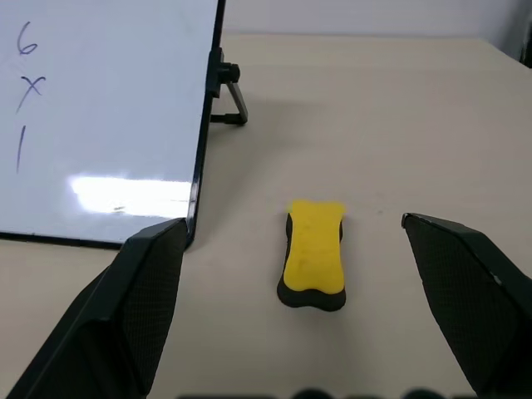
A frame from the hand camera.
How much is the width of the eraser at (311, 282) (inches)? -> Approximately 1.2 inches.
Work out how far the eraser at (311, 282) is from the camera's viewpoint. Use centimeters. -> Approximately 18.0 centimeters.
